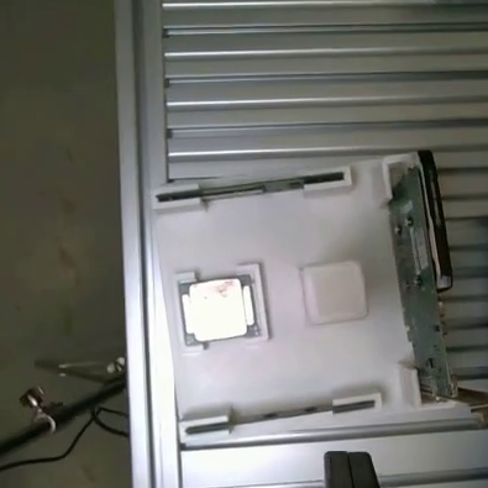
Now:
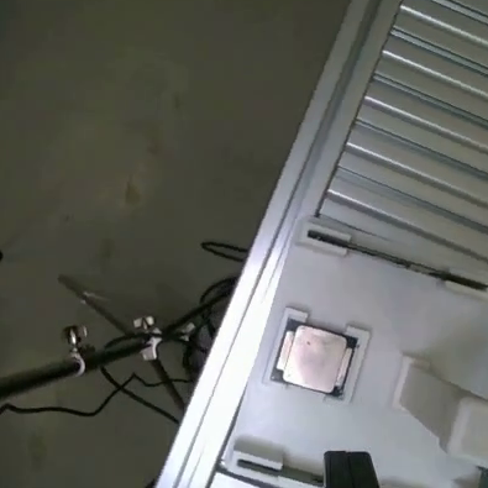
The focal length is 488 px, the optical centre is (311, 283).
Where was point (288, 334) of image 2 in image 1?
[184, 297]
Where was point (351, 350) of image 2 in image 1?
[248, 286]
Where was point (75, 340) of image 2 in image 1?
[36, 402]
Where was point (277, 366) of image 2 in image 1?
[187, 331]
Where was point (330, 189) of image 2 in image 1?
[170, 152]
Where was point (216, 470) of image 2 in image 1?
[180, 449]
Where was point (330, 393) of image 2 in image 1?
[246, 334]
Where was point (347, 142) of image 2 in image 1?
[167, 103]
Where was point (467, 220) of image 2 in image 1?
[308, 125]
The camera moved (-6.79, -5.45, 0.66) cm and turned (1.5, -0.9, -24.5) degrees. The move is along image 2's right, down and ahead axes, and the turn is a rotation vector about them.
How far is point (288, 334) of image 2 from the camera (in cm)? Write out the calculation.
Same point in image 1: (184, 297)
Lens distortion: small
Without the rotation = (184, 297) rotated by (-1.5, 0.9, 24.5) degrees = (195, 257)
Disparity in x = 195 - 288 = -93 px
Pixels from centre = 195 - 311 = -116 px
Depth = (focal length * move right - pixels from centre * move ahead) / disparity = (488 * (-6.79) - (-116) * 0.66) / (-93) = (-3313.52 - (-76.56)) / (-93) = -3236.96 / (-93) = 34.8 cm
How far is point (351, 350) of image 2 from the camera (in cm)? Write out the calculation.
Same point in image 1: (248, 286)
Lens distortion: small
Without the rotation = (248, 286) rotated by (-1.5, 0.9, 24.5) degrees = (257, 274)
Disparity in x = 257 - 351 = -94 px
Pixels from centre = 257 - 311 = -54 px
Depth = (focal length * move right - pixels from centre * move ahead) / disparity = (488 * (-6.79) - (-54) * 0.66) / (-94) = (-3313.52 - (-35.64)) / (-94) = -3277.88 / (-94) = 34.9 cm
